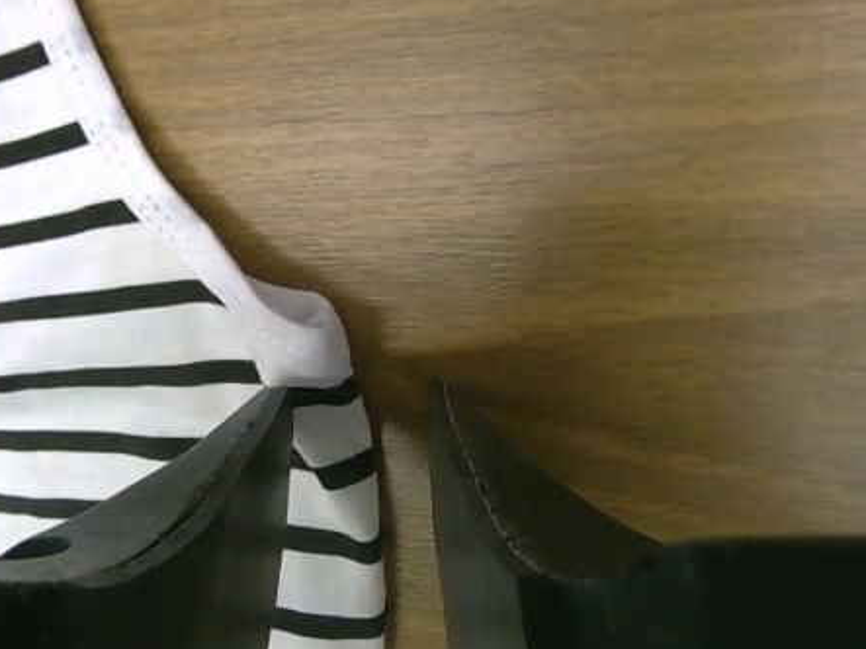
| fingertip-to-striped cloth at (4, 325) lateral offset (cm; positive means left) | +8.5 |
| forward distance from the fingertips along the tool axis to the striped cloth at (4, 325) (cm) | 3.2 |
